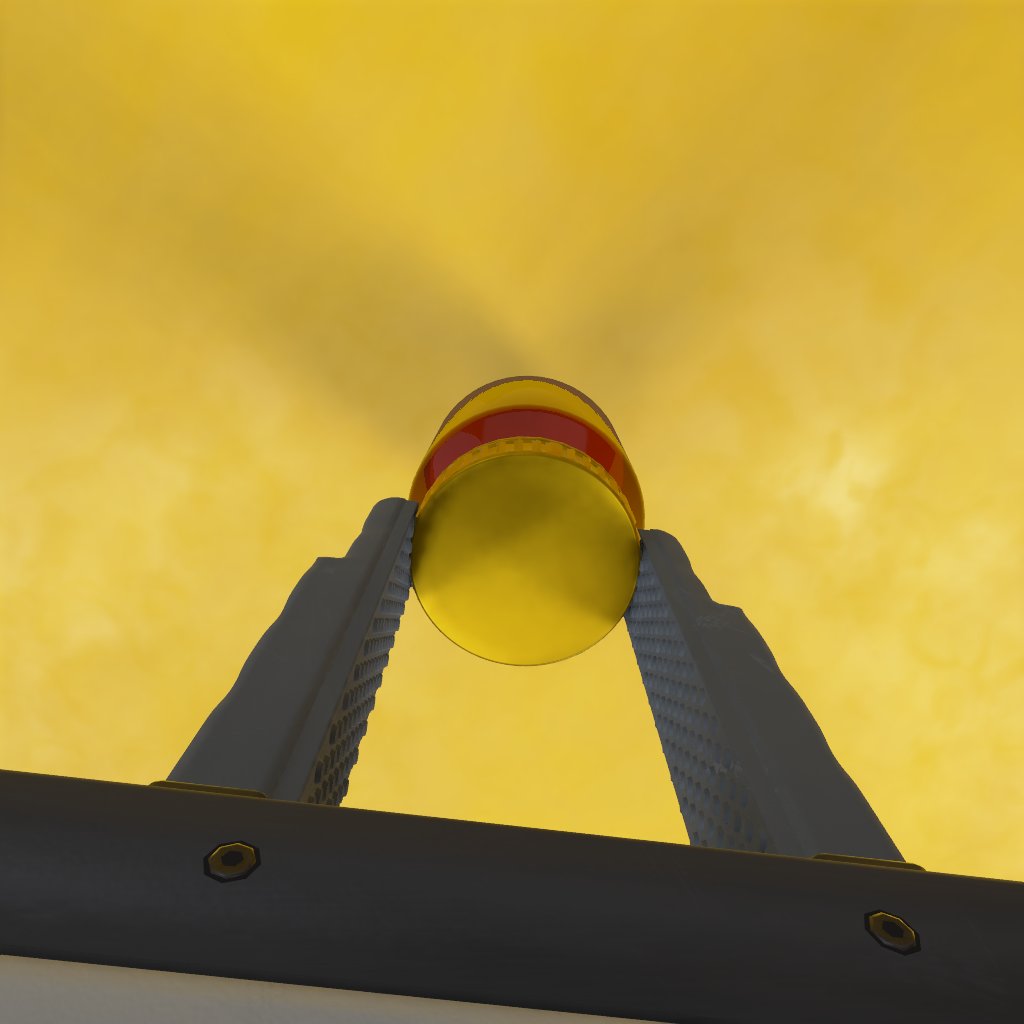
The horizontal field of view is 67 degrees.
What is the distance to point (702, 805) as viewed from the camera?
0.399ft

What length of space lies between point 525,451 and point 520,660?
2.17 inches

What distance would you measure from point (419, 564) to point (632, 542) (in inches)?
2.07

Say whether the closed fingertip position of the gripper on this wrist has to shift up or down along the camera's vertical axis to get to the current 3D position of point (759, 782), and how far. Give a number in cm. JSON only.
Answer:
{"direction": "down", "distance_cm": 2.5}

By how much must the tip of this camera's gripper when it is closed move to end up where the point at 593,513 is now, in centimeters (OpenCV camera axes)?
(1.7, -1.1, -2.1)

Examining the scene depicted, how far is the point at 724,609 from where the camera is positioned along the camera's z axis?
0.526ft

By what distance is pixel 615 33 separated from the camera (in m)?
0.28

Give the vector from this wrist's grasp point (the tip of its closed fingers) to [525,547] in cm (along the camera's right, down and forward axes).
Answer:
(0.1, -0.3, -1.8)

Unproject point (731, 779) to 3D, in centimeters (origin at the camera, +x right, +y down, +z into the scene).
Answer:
(3.1, 3.8, 11.1)

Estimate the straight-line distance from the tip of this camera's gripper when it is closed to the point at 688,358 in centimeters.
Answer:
14.3

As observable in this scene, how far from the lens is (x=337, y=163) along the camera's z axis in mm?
289

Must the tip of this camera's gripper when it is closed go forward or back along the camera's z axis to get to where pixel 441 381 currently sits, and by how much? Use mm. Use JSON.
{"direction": "forward", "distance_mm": 106}

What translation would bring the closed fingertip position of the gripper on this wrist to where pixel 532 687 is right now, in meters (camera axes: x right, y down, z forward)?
(0.007, 0.069, 0.150)

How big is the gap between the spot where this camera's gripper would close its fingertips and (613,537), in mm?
29

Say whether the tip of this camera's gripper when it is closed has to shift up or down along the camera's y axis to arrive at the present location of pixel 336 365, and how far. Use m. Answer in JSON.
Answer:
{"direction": "up", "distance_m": 0.071}

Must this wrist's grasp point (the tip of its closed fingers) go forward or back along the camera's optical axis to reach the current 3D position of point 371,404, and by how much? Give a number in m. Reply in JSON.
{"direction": "forward", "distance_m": 0.109}

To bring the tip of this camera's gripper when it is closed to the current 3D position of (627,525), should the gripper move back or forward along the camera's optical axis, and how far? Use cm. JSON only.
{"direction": "back", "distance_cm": 2.0}

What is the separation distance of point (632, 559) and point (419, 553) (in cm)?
5.2

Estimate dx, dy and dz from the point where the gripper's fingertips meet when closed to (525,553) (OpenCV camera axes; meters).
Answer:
(0.001, -0.002, -0.017)

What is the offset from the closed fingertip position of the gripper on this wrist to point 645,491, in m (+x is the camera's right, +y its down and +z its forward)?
(0.053, -0.020, 0.120)
